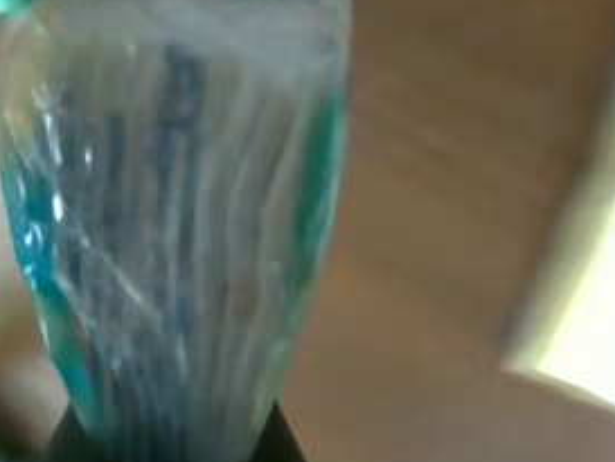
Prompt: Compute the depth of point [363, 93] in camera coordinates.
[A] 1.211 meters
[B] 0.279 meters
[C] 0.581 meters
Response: [B] 0.279 meters

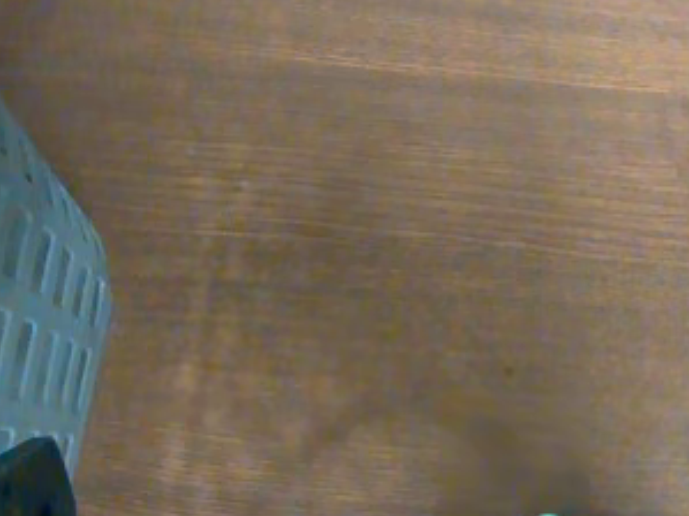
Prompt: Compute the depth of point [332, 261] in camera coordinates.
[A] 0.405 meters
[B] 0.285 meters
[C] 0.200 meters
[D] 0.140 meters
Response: [A] 0.405 meters

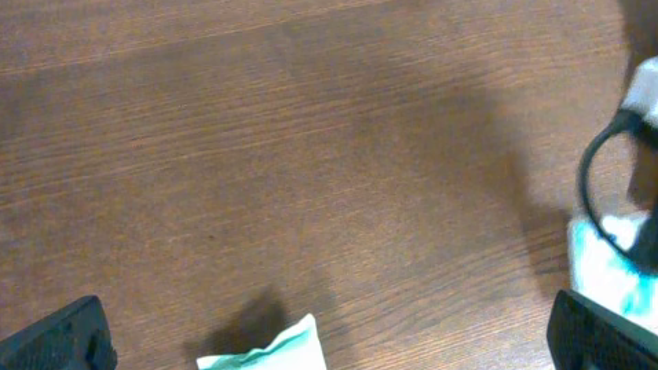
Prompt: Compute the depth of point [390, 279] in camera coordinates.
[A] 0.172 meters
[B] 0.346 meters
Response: [B] 0.346 meters

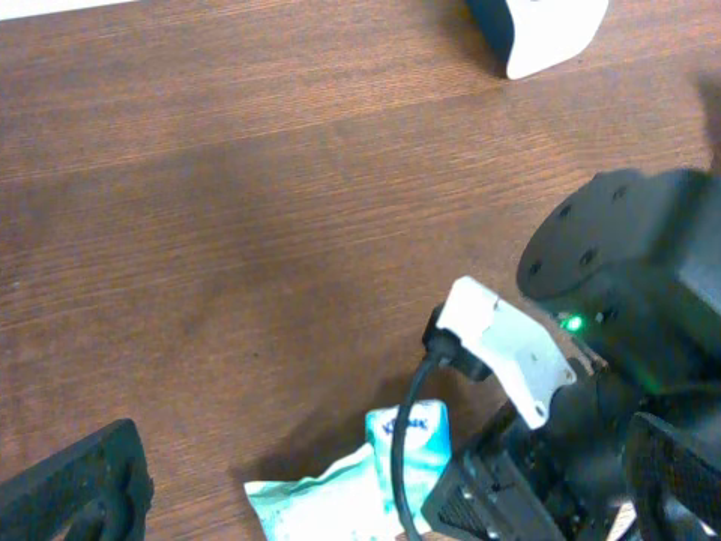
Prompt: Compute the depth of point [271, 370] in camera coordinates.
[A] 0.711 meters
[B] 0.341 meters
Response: [B] 0.341 meters

